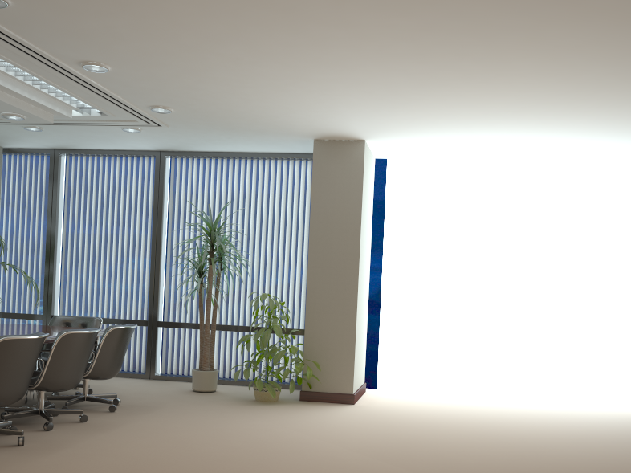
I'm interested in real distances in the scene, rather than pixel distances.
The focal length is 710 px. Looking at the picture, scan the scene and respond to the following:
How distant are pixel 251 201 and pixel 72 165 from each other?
259 centimetres

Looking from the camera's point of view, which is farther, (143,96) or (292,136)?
(292,136)

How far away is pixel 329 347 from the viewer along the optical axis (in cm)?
811

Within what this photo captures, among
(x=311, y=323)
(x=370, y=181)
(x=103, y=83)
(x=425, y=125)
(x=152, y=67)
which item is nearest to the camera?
(x=152, y=67)

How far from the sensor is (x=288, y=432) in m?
6.28

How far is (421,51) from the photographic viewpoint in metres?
5.19

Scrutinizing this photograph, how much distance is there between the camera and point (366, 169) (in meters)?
8.44

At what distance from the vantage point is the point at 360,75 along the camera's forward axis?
19.1ft

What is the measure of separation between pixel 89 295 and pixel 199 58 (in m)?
5.14

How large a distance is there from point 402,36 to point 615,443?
4189 mm

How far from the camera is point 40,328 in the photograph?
7.60 metres

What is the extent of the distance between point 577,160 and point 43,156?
712 centimetres

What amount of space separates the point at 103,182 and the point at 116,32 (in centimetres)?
499

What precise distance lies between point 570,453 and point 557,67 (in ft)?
10.4

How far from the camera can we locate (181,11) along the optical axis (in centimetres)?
472

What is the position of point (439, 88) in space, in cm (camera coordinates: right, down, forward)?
(105, -124, 606)

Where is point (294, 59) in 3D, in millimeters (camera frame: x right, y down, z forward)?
(-159, -1339, 5537)

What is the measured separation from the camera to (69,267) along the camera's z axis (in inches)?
386

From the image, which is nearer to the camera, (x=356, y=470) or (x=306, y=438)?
(x=356, y=470)

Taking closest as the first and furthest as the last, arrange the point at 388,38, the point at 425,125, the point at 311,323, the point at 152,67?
the point at 388,38, the point at 152,67, the point at 425,125, the point at 311,323

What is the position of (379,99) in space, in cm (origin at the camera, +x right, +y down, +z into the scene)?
(58, -123, 652)

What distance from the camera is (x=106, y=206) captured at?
32.3ft
